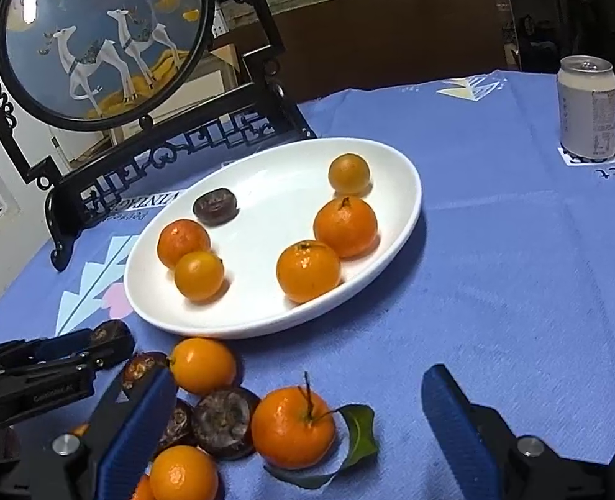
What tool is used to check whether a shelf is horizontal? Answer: A spirit level.
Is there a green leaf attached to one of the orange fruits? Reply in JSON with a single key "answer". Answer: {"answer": "yes"}
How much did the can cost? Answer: Can't tell from the photo.
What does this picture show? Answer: A gripper reaches over a table with a blue cloth, where orange and dark round fruits lie on and in front of a white plate, with a can and a decorative black-framed piece behind.
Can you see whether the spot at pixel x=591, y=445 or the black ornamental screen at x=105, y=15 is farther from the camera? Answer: black ornamental screen at x=105, y=15
